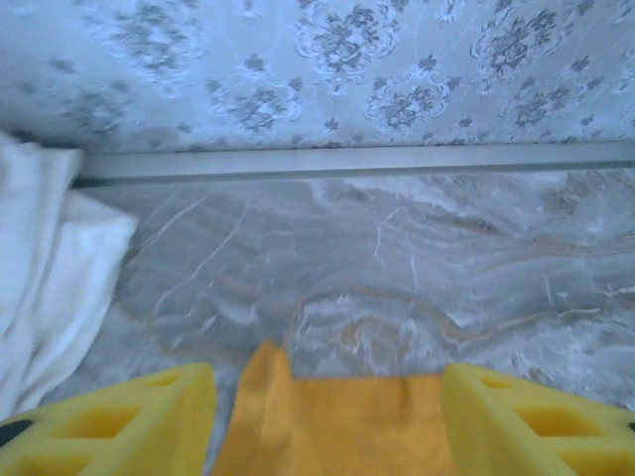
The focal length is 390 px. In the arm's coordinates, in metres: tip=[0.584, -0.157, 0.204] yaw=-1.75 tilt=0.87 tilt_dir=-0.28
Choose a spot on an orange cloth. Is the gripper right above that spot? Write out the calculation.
Orange cloth: pixel (327, 426)
Spot straight below the gripper: (298, 401)
Error right in the picture ≈ 0.020 m
Error up in the picture ≈ -0.015 m
Picture right, in the arm's axes = (cos(yaw), sin(yaw)) = (cos(-1.75), sin(-1.75)) = (-0.178, -0.984)
Picture up, in the arm's axes = (-sin(yaw), cos(yaw)) = (0.984, -0.178)
Move = error right × picture right + error up × picture up = 0.020 × (-0.178, -0.984) + (-0.015) × (0.984, -0.178) = (-0.018, -0.017) m
New position = tip + move = (0.584, -0.157) + (-0.018, -0.017) = (0.566, -0.174) m
Distance to move = √((-0.018)² + (-0.017)²) = 0.025 m
Lined up (within 0.02 m)? 0.025 ≥ 0.02, so no
